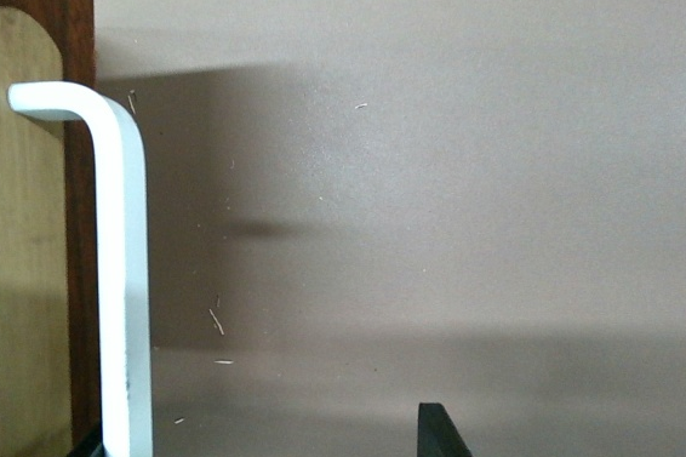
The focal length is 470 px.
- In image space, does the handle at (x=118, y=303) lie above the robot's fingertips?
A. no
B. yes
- B
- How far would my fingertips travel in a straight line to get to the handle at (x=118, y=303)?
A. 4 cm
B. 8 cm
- B
